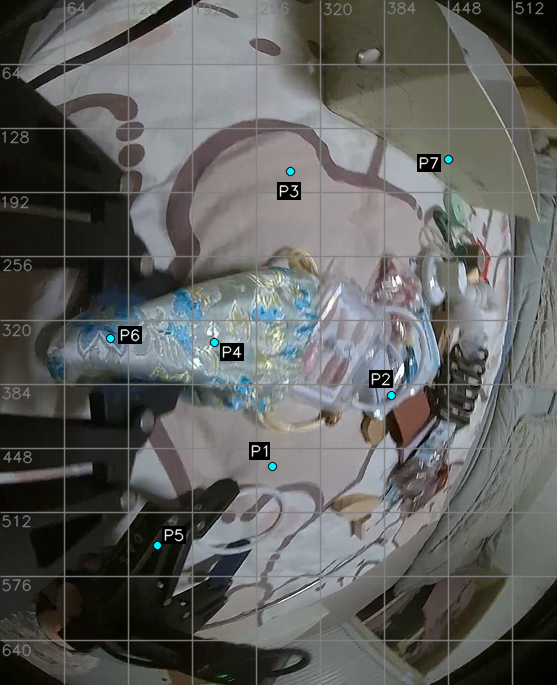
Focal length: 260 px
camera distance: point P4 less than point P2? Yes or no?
Yes.

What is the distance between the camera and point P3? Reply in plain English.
The depth is 0.124 meters.

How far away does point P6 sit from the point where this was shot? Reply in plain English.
0.079 meters.

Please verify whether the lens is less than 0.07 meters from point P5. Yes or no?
No.

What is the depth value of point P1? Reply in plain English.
Around 0.171 meters.

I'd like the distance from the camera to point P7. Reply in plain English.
0.147 meters, roughly.

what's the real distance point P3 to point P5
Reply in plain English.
They're about 0.215 meters apart.

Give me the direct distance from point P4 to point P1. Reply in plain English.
roughly 0.117 meters

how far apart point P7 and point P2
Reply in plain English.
My estimate is 0.218 meters.

